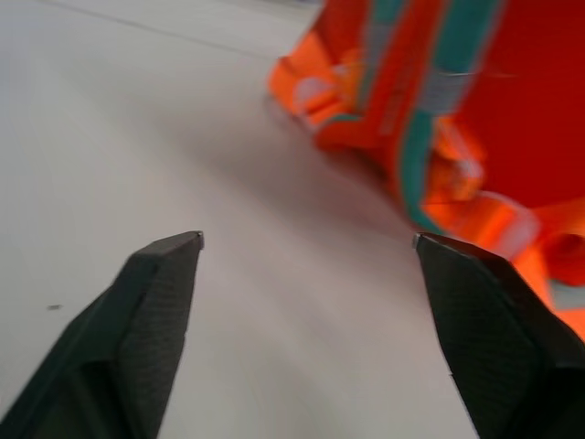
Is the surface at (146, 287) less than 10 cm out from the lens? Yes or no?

yes

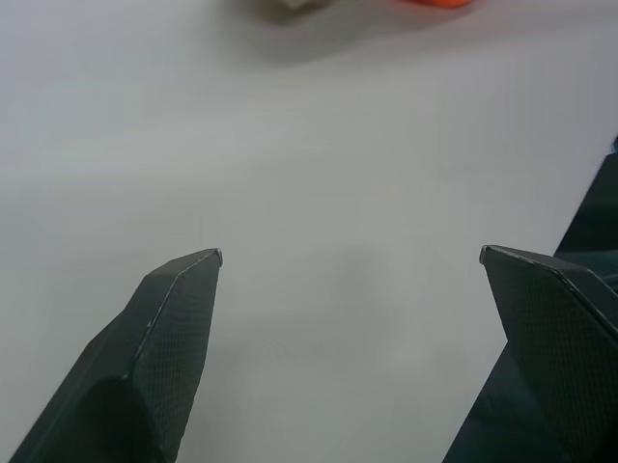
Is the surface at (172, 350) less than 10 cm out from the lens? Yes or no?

yes

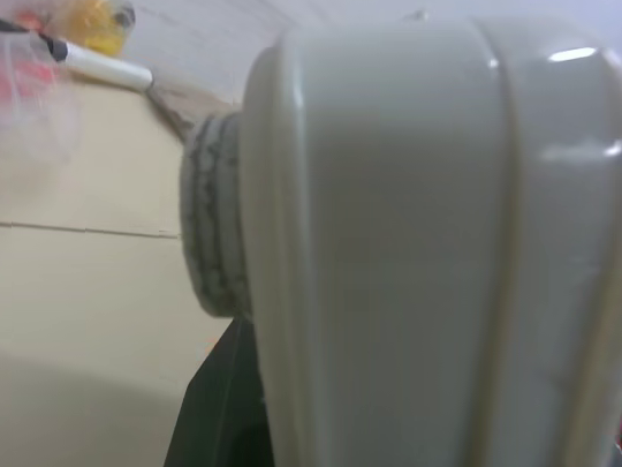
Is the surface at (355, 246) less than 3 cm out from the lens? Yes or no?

no

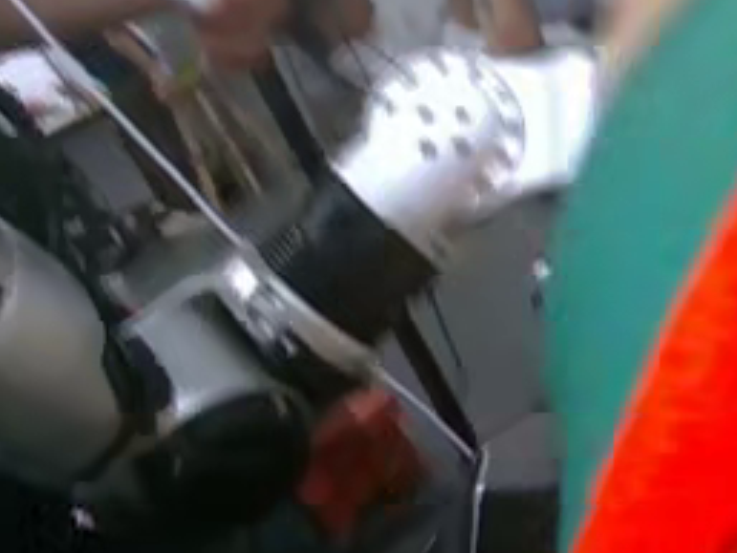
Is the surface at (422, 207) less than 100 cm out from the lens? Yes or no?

yes

